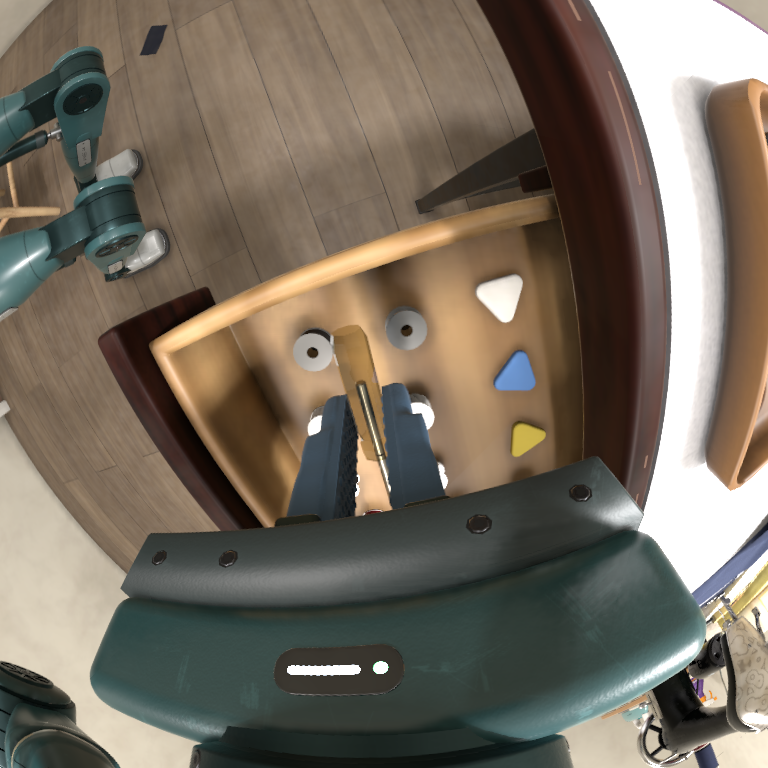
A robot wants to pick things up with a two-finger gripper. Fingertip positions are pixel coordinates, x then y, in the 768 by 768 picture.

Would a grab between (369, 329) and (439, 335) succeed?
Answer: Yes

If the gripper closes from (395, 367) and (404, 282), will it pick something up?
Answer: No

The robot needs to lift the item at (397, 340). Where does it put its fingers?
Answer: [[366, 341], [443, 312]]

